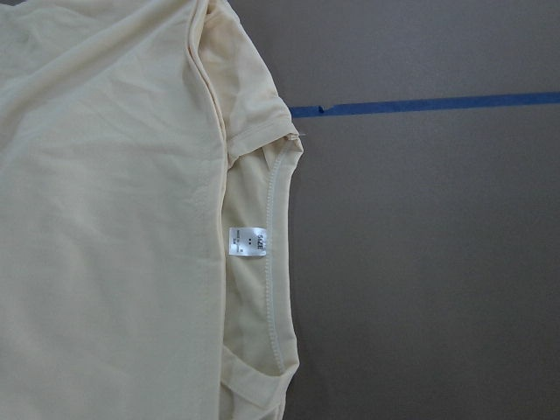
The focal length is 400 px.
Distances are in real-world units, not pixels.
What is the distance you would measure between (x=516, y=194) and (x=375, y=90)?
127 millimetres

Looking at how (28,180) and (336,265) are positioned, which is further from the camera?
(28,180)

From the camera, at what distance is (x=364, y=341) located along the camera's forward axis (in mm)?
255

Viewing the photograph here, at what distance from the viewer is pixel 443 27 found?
1.093ft

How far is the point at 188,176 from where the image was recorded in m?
0.299

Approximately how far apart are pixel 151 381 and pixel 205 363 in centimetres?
3.5

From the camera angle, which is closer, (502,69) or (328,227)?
(328,227)

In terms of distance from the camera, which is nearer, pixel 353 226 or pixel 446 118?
pixel 353 226

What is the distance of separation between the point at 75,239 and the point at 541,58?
37.5 centimetres

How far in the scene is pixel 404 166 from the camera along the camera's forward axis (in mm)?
294

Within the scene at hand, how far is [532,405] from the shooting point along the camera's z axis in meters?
0.232

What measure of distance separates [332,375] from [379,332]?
0.040 meters

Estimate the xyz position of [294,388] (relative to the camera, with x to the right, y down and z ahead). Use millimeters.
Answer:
(8, 111, 250)

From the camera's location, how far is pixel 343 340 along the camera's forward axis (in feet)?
0.842

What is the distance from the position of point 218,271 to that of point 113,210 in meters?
0.092

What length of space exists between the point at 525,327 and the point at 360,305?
100mm

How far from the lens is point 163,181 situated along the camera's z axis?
0.300m

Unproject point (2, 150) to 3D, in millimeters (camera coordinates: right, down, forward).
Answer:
(-219, -46, 317)

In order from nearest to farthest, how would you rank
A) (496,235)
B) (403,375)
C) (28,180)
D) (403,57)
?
(403,375) → (496,235) → (28,180) → (403,57)

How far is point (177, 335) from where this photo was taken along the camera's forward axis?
26.0cm

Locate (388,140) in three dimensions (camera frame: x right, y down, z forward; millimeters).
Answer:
(80, -51, 302)

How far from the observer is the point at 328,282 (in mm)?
271

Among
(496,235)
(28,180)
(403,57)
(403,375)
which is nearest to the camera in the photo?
(403,375)
